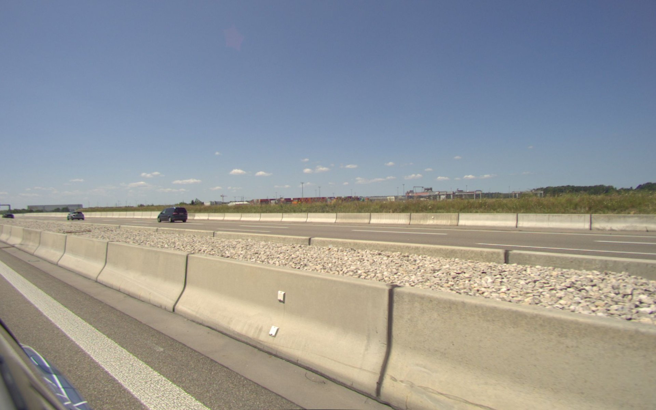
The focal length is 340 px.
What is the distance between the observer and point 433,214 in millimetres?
24056

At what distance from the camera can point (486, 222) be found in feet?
71.0

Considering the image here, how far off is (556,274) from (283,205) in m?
37.8

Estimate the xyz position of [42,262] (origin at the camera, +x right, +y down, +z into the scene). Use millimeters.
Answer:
(-8328, 1690, 10122)

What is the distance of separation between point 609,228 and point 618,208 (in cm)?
346

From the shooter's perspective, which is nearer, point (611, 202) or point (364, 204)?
point (611, 202)

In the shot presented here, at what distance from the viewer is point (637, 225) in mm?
16979

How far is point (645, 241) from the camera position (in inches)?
505

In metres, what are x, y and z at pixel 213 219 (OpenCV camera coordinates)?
(-13.82, 1.90, 42.84)

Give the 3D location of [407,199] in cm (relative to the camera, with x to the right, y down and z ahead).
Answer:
(733, -34, 2969)

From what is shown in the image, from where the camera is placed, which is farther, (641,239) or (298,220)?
(298,220)

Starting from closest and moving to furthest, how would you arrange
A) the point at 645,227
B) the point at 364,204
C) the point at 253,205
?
the point at 645,227, the point at 364,204, the point at 253,205

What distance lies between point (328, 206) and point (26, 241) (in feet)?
82.2

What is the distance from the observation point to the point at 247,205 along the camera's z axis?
44.7 m

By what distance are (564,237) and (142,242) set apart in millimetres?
15996

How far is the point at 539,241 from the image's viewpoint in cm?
1301

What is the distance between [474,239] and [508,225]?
25.9 ft

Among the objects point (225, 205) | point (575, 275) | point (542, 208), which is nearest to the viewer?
point (575, 275)

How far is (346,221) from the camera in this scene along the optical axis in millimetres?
28875

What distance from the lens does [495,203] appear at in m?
24.7

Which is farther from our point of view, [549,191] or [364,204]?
[364,204]

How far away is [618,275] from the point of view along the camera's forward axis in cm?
310

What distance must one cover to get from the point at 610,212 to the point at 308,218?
21.8m
